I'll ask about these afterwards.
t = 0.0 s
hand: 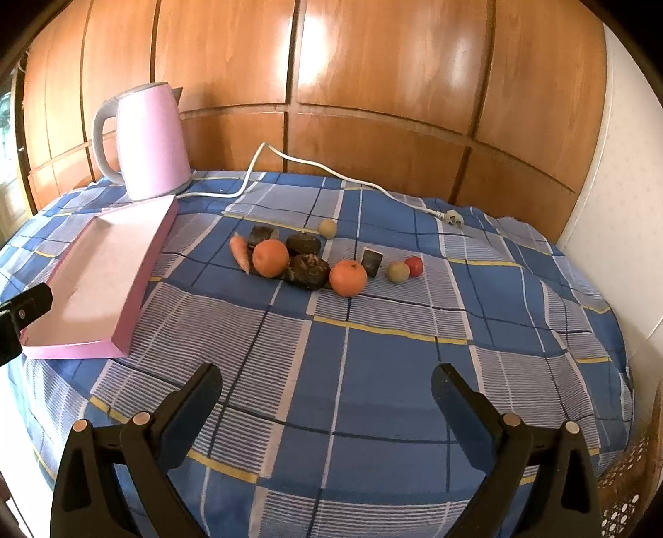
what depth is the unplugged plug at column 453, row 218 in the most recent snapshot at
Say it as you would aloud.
forty-one centimetres

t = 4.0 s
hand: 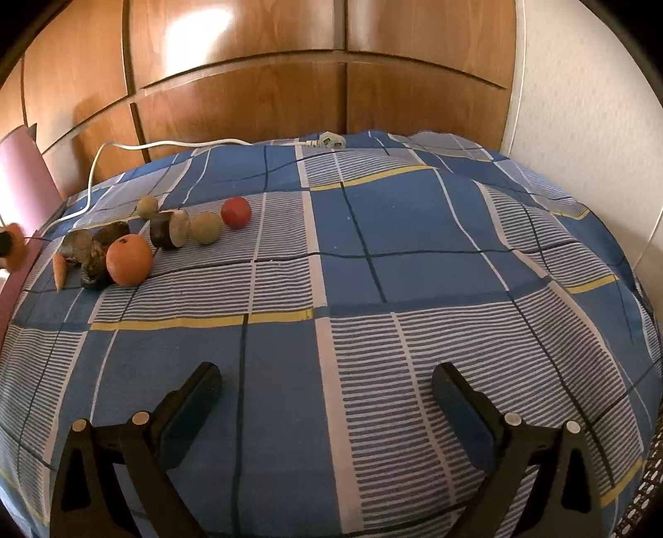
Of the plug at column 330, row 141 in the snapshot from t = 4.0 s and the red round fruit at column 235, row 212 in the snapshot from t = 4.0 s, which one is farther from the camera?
the plug

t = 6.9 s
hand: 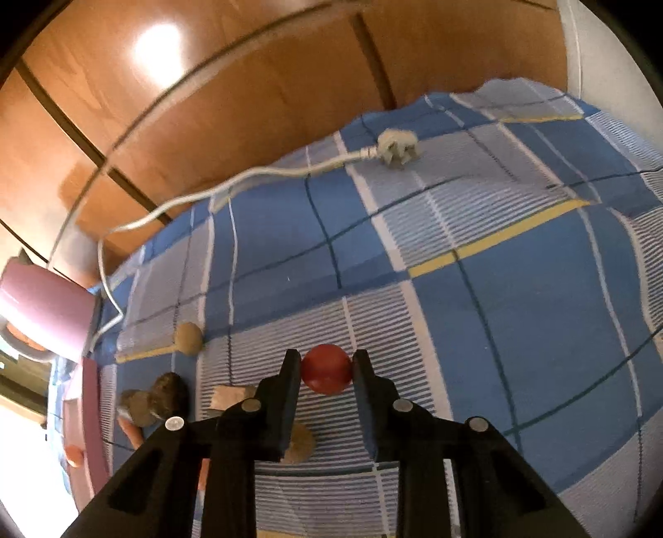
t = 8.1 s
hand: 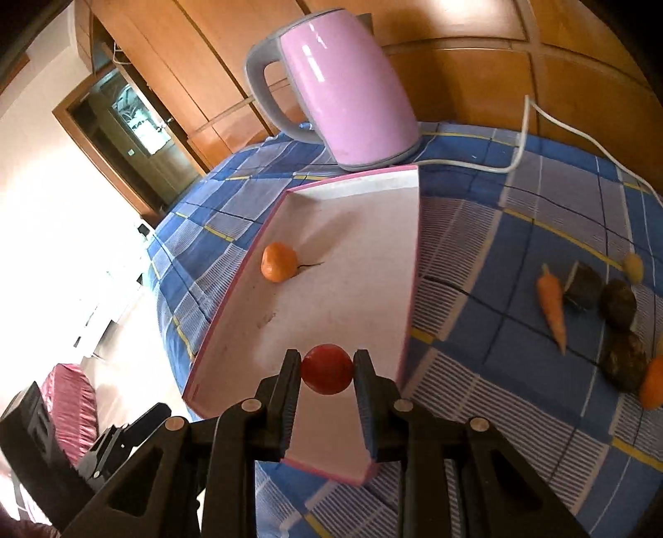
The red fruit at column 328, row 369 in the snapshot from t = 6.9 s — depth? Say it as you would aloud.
eleven centimetres

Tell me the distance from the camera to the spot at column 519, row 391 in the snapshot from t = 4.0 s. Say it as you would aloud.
ten centimetres

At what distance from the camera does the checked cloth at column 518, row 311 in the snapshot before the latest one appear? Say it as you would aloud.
eleven centimetres

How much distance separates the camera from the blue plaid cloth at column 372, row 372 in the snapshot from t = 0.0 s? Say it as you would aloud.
twenty-one centimetres

